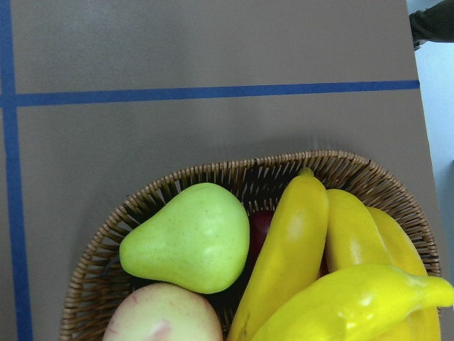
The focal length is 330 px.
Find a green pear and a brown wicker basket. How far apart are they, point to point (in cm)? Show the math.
Green pear: at (191, 246), depth ≈ 20.9 cm
Brown wicker basket: at (257, 181), depth ≈ 27.5 cm
Offset across the image ≈ 6.2 cm
Depth offset = 27.5 - 20.9 = 6.6 cm
Total distance = √(offset across the image² + depth offset²) = √(6.2² + 6.6²) = 9.1 cm
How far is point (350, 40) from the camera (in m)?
0.341
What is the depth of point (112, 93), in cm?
27.4
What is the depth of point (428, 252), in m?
0.291
